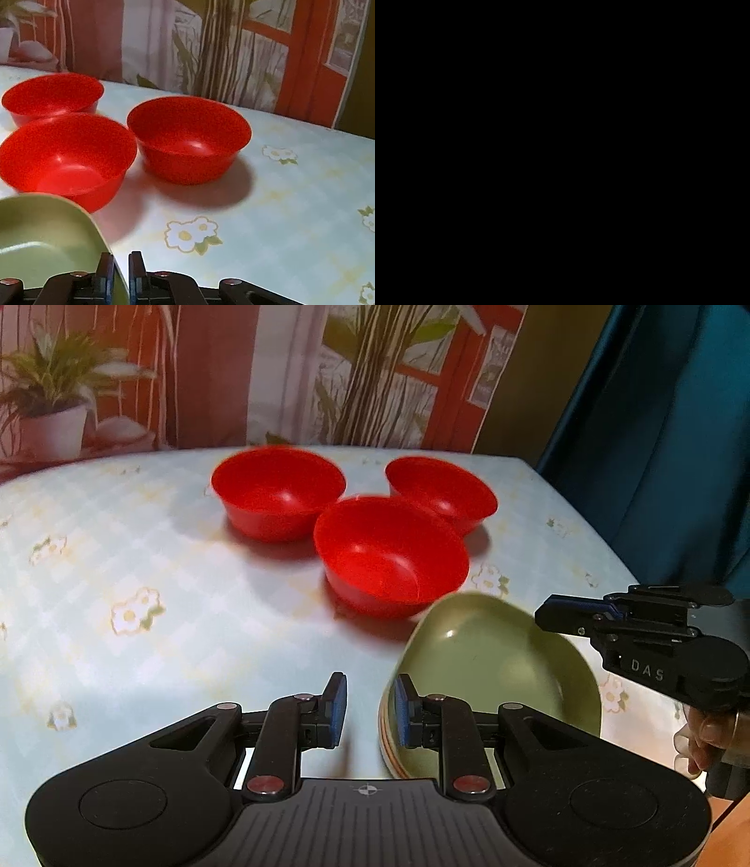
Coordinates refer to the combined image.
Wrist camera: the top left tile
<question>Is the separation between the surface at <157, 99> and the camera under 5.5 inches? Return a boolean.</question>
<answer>false</answer>
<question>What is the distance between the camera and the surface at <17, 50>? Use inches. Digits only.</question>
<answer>23.6</answer>
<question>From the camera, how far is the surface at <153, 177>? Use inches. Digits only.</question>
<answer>11.9</answer>
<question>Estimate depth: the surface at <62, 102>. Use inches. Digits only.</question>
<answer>14.6</answer>
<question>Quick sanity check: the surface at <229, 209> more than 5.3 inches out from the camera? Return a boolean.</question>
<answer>true</answer>
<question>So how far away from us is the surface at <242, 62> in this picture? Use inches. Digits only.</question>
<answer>19.6</answer>
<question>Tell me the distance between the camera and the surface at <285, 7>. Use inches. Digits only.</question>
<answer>16.9</answer>
